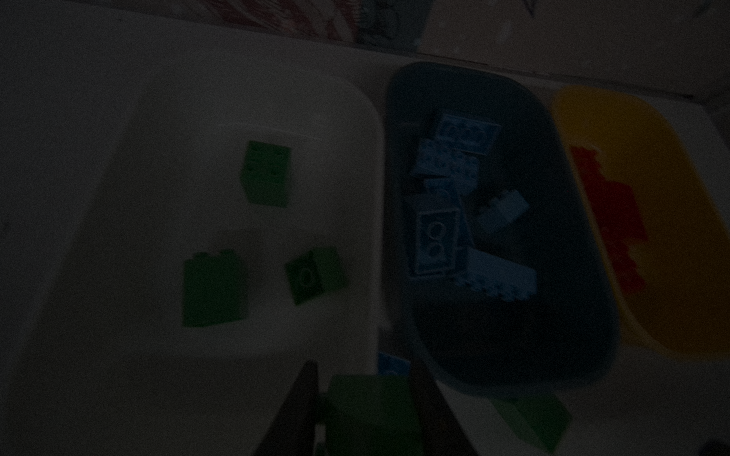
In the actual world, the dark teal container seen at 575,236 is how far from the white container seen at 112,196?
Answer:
approximately 12.7 inches
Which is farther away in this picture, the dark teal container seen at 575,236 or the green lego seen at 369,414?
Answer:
the dark teal container
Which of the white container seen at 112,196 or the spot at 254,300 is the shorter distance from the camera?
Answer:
the white container seen at 112,196
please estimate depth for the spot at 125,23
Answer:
approximately 9.8 inches
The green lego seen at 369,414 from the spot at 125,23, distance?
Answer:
approximately 14.9 inches
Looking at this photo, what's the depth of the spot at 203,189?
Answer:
approximately 8.4 inches
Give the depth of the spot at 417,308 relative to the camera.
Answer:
approximately 8.8 inches
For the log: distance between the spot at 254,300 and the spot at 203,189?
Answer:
approximately 3.8 inches
